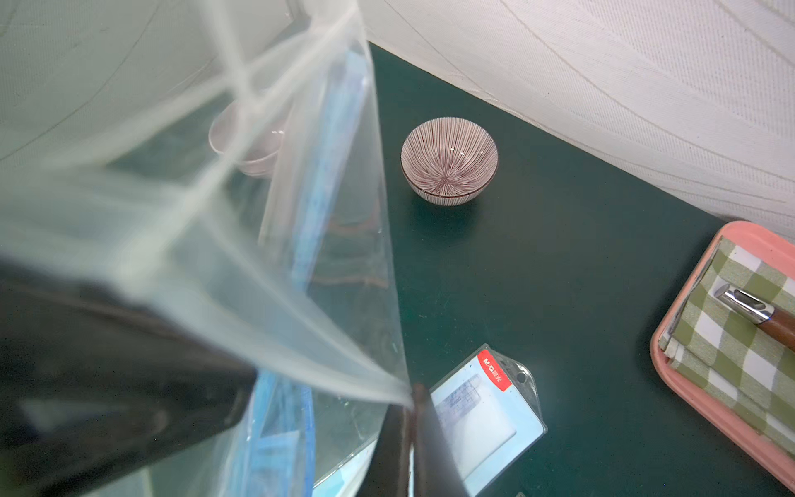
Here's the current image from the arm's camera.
Relative to the gripper, the striped bowl at (448, 154) is on the right.
The lateral move that lines the hand up with the pink tray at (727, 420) is 286 millimeters to the right.
In the gripper's forward direction, the gap from the tips to the striped bowl at (448, 154) measures 327 millimeters.
In the gripper's forward direction, the gap from the tips to the pink tray measures 97 millimeters.
Measured in the wrist cam image, the striped bowl at (448, 154)'s vertical distance from the end effector's aim line is 18 millimeters up.
